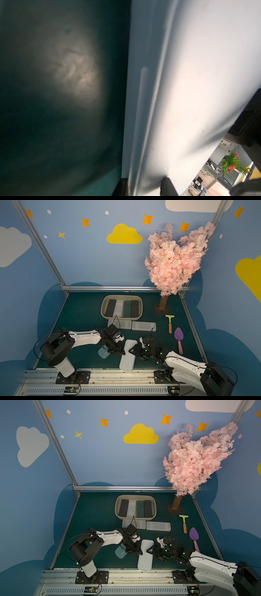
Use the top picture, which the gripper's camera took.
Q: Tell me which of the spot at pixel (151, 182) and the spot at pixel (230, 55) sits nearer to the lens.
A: the spot at pixel (230, 55)
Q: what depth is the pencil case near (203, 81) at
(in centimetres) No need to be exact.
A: around 5 cm
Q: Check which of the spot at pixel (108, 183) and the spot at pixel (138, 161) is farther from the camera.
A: the spot at pixel (108, 183)
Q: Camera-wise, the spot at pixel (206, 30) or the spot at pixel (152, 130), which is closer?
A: the spot at pixel (206, 30)
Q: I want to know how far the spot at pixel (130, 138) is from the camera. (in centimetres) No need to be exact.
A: around 7 cm
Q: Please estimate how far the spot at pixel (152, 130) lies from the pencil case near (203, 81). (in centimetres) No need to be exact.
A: around 3 cm
